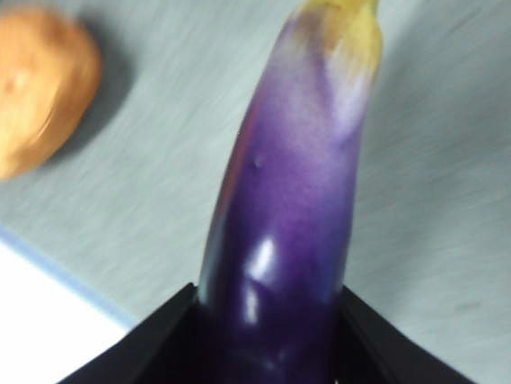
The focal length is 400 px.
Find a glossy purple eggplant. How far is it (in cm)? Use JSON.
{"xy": [297, 207], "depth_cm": 8.4}
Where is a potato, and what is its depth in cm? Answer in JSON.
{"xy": [29, 89], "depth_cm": 19.7}
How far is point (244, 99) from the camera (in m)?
0.239
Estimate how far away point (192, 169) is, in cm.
24.3
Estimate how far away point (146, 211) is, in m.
0.246
